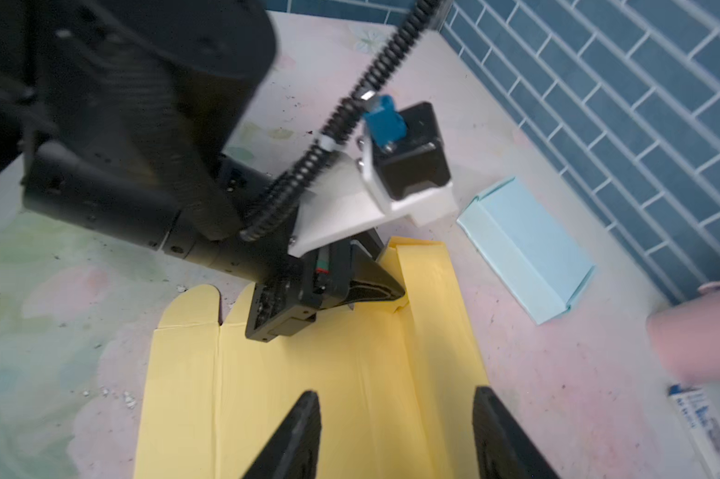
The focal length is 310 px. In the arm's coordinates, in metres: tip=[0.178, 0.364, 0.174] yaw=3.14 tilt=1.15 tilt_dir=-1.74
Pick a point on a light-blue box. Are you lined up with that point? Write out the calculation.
Light-blue box: at (543, 266)
Going straight down, the gripper lands at: (305, 450)
Offset right in the picture ≈ 0.234 m
Offset up in the picture ≈ 0.162 m
Picture right, in the arm's axes = (cos(yaw), sin(yaw)) = (cos(3.14), sin(3.14)) = (-1.000, 0.002)
Picture up, in the arm's axes = (-sin(yaw), cos(yaw)) = (-0.002, -1.000)
Move = offset right * picture right + offset up * picture up = 0.234 * (-1.000, 0.002) + 0.162 * (-0.002, -1.000) = (-0.234, -0.162) m
Goal = tip + move = (0.178, 0.364) + (-0.234, -0.162) = (-0.056, 0.202) m
Length of the move = sqrt((-0.234)^2 + (-0.162)^2) = 0.285 m
Lined up (within 0.02 m)? 0.285 >= 0.02, so no
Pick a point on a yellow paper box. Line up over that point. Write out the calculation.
Yellow paper box: at (389, 360)
Going straight down, the gripper lands at: (305, 450)
Offset right in the picture ≈ 0.061 m
Offset up in the picture ≈ 0.060 m
Picture right, in the arm's axes = (cos(yaw), sin(yaw)) = (cos(3.14), sin(3.14)) = (-1.000, 0.002)
Picture up, in the arm's axes = (-sin(yaw), cos(yaw)) = (-0.002, -1.000)
Move = offset right * picture right + offset up * picture up = 0.061 * (-1.000, 0.002) + 0.060 * (-0.002, -1.000) = (-0.061, -0.060) m
Goal = tip + move = (0.178, 0.364) + (-0.061, -0.060) = (0.117, 0.304) m
Length of the move = sqrt((-0.061)^2 + (-0.060)^2) = 0.086 m
Lined up already (within 0.02 m)? 0.086 >= 0.02, so no
